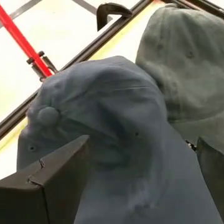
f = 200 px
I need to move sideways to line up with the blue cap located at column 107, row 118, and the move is 2.4 cm to the left.
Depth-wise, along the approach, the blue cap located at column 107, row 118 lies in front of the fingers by 4.5 cm.
